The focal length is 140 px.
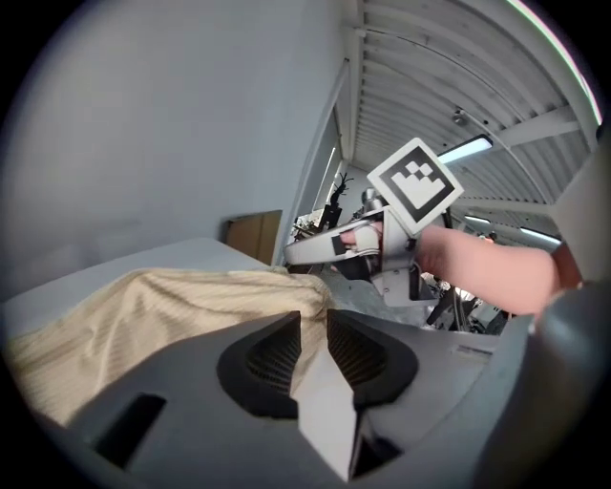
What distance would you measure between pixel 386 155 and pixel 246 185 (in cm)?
386.3

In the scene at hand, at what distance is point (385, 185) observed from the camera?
0.360 ft

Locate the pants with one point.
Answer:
[161,307]

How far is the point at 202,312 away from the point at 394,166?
0.258 metres

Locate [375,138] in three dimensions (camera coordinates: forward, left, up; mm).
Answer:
(2679, -1506, 2369)

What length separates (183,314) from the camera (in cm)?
13.0

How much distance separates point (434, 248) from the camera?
0.129m

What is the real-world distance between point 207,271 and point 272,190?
0.826 meters

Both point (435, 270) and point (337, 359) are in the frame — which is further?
point (435, 270)

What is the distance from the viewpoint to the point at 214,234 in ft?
1.879

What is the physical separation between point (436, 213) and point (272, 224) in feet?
3.552

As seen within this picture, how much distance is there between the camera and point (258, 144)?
23.21 inches

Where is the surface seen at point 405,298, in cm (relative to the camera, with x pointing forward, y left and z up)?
(13.2, -10.3, -5.9)

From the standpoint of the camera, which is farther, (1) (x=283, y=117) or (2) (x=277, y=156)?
(2) (x=277, y=156)

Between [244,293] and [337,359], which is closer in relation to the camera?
[337,359]

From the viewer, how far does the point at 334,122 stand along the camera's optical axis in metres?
2.103

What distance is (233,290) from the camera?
178mm

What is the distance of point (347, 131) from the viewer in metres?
2.493
